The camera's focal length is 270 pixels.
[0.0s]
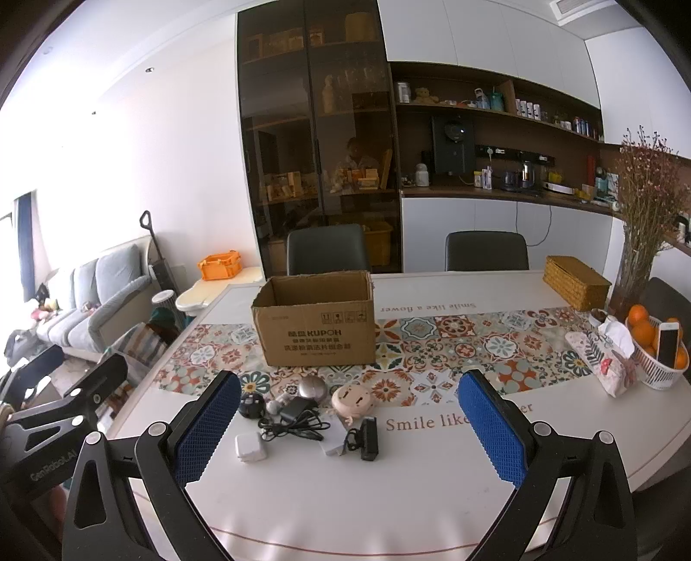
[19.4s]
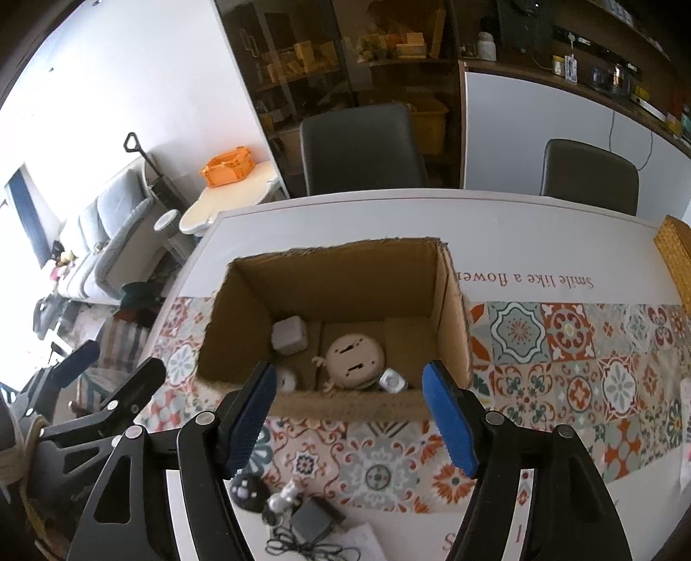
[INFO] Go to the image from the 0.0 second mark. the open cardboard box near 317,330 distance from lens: 50 cm.
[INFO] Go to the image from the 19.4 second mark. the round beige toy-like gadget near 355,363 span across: 8 cm.
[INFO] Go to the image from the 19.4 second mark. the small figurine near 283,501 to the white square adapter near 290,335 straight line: 22 cm.
